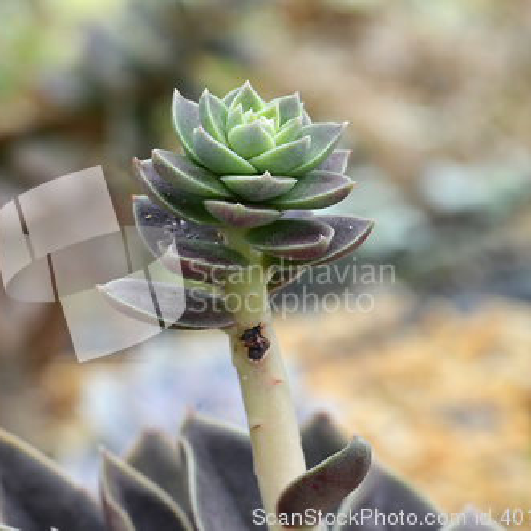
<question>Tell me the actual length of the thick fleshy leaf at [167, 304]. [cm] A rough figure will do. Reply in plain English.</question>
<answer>Roughly 3cm at its longest.</answer>
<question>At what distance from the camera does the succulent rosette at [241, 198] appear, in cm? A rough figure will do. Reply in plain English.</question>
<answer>The depth is 21cm.</answer>
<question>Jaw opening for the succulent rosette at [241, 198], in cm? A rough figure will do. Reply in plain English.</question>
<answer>Probably around 6cm.</answer>
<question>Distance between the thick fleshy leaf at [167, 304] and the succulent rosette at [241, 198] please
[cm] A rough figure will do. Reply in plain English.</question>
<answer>It comes to 3cm.</answer>
